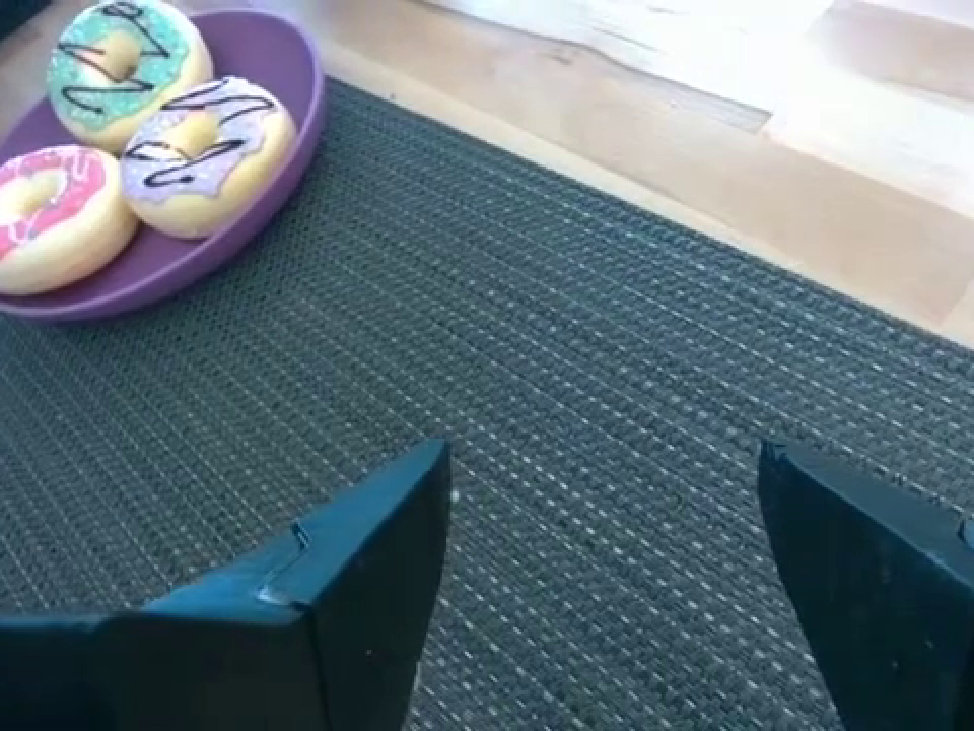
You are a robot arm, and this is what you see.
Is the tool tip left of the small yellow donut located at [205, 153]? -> No
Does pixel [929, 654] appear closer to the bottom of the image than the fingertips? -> Yes
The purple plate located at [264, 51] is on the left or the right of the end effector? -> Left
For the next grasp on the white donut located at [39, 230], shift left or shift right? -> Left
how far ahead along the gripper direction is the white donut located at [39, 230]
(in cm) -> Around 19.5 cm
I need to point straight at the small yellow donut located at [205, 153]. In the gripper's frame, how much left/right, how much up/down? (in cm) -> 16.8 cm left, 4.1 cm up
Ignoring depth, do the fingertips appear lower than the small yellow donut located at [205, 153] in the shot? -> Yes
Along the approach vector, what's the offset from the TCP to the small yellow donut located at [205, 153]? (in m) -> Around 0.211 m
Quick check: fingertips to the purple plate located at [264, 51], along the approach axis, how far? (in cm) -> Around 29.9 cm
